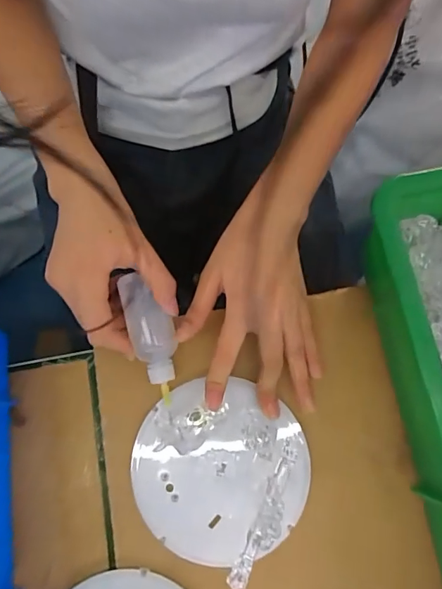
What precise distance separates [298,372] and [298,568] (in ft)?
0.459

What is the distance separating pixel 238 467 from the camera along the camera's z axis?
0.321m

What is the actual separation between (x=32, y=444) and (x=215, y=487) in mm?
147

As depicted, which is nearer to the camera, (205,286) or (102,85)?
(205,286)

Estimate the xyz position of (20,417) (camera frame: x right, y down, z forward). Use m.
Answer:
(-0.158, 0.097, 0.343)

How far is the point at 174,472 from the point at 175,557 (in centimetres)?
6.1

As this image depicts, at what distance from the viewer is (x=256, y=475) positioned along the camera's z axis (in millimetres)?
319

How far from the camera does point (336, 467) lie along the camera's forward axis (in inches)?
13.20

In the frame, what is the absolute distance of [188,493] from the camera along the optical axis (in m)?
0.326

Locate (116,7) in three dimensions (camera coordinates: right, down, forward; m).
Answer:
(-0.073, -0.199, 0.305)

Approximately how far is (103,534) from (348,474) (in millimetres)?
189

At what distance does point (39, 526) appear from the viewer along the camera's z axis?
32.6 cm

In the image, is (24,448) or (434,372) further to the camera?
(24,448)

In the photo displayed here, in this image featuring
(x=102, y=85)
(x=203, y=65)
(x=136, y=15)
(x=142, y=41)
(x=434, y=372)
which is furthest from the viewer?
(x=102, y=85)

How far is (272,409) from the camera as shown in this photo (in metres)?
0.334

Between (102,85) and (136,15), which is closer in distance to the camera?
(136,15)

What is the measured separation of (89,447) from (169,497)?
0.075 m

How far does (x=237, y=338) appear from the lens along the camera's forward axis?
0.318 metres

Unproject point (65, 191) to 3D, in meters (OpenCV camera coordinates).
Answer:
(-0.115, -0.076, 0.325)

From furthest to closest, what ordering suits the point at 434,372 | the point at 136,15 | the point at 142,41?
the point at 142,41, the point at 136,15, the point at 434,372

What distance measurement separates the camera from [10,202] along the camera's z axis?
905 millimetres

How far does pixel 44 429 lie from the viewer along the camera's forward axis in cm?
34.6

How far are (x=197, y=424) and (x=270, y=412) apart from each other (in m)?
0.056
